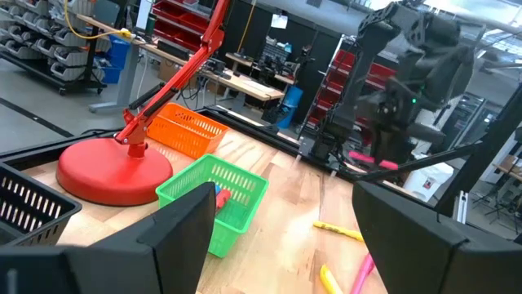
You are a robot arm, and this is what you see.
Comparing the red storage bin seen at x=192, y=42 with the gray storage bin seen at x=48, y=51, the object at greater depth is the red storage bin.
